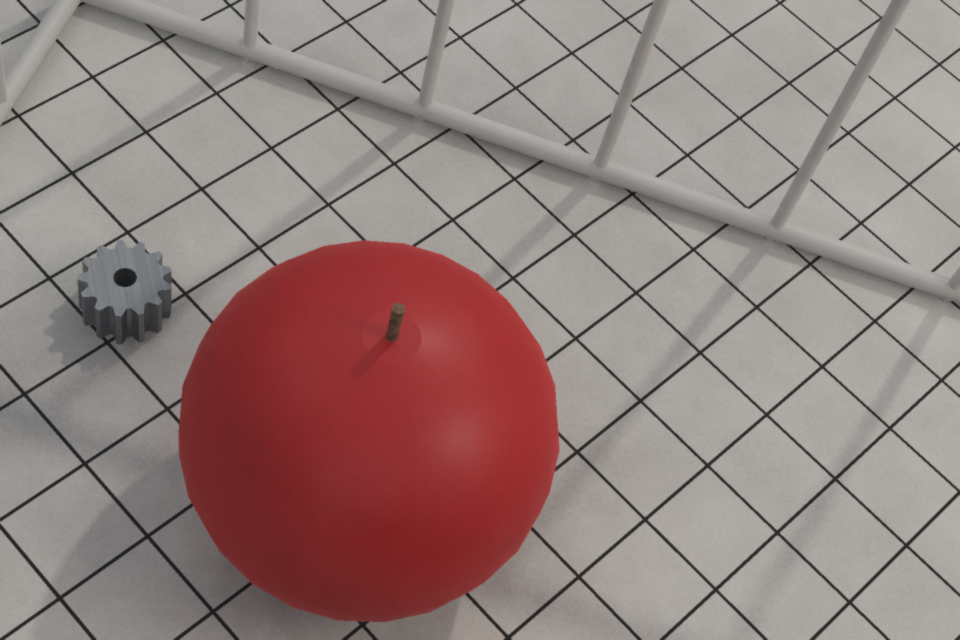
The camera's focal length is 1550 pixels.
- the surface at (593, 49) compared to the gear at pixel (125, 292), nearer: The gear at pixel (125, 292).
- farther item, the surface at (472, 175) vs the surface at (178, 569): The surface at (472, 175).
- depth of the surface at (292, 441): 11.7 inches.
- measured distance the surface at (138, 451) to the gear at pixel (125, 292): 1.5 inches.
